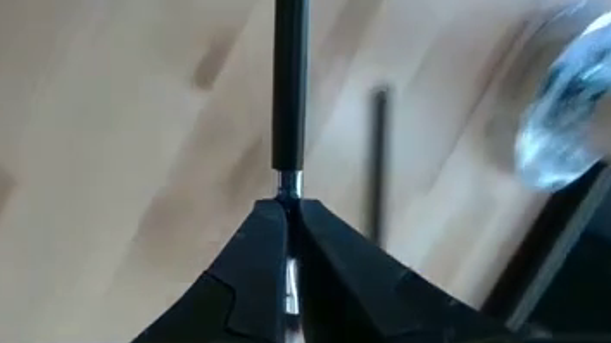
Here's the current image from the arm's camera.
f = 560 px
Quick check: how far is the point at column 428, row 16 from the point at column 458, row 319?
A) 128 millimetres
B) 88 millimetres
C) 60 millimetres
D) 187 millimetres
D
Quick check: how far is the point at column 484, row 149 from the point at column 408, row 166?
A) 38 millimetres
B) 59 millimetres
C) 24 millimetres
B
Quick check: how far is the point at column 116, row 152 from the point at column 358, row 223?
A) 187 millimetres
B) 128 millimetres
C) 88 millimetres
B
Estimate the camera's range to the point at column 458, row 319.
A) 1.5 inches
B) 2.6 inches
B
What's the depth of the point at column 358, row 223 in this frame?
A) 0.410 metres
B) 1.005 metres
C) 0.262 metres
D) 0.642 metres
C
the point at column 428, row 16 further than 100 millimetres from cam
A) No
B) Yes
B
